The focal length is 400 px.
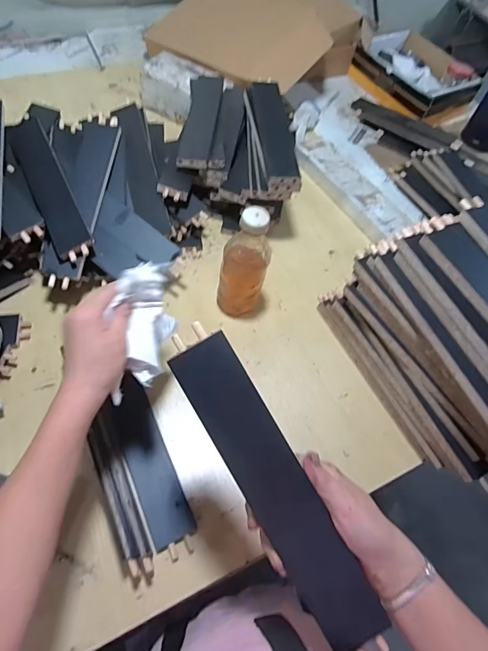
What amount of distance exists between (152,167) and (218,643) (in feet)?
2.21

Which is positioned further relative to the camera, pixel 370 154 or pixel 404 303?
pixel 370 154

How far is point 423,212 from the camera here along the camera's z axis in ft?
2.96

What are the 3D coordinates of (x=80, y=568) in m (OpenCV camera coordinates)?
(-0.197, 0.290, 0.492)

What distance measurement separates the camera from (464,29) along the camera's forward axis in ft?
5.58

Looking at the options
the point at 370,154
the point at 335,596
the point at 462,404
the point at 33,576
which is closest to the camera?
the point at 33,576

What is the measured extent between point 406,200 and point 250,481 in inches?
31.77

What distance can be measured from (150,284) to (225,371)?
147mm

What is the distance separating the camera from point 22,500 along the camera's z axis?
31.7 cm

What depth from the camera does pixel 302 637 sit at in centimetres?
40.9

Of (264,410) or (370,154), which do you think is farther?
(370,154)

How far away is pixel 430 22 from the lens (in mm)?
1693

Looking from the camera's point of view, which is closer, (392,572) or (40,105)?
(392,572)

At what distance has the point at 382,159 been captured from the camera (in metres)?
0.99

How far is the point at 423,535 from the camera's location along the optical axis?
146.8 centimetres

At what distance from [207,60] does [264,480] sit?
101.6cm

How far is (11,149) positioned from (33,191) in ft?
0.43

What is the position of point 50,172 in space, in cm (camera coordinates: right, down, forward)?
(-31.6, -25.0, 62.7)

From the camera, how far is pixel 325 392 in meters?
0.65

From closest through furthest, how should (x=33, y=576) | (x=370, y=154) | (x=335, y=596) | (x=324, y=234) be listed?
(x=33, y=576)
(x=335, y=596)
(x=324, y=234)
(x=370, y=154)

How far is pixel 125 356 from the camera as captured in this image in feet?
1.35

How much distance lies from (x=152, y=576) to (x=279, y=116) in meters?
0.75

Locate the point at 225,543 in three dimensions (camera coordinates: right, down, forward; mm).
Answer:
(-25, 276, 528)
